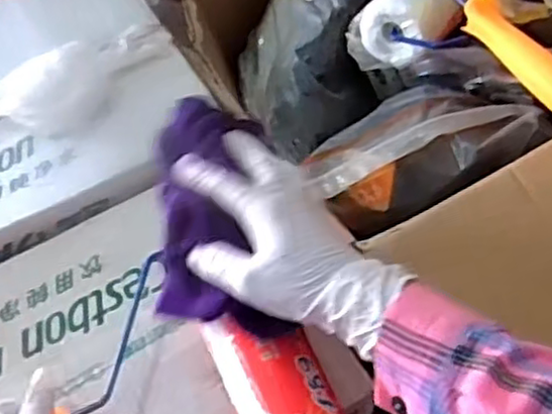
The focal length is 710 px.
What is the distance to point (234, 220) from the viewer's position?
0.456m

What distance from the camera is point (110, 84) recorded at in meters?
0.654

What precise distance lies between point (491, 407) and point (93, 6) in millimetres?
554

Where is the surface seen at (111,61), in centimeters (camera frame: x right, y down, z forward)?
(-15.3, -13.6, 66.1)

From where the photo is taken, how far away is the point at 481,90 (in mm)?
666

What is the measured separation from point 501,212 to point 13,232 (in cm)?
41.3

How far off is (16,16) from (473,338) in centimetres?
56.5

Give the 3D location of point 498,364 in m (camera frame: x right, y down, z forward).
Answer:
(0.118, 0.083, 0.378)

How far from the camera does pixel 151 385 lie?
55.2 centimetres

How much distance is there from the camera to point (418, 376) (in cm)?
39.2

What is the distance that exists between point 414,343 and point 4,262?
37.5 cm

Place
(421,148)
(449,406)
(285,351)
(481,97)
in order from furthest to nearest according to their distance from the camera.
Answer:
(481,97) > (421,148) > (285,351) > (449,406)

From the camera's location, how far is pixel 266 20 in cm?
82.5

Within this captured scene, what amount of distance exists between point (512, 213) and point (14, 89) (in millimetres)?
463

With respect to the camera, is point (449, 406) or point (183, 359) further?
point (183, 359)

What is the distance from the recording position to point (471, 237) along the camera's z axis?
1.934 feet

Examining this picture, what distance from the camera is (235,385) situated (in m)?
0.500

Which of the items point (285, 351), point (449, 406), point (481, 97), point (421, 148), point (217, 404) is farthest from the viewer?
point (481, 97)

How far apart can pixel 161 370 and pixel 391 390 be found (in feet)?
0.688

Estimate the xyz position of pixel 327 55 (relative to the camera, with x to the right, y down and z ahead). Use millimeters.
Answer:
(52, -153, 707)

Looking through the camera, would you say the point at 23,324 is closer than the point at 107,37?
Yes

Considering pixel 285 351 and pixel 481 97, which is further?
pixel 481 97

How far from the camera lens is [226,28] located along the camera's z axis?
0.847 metres
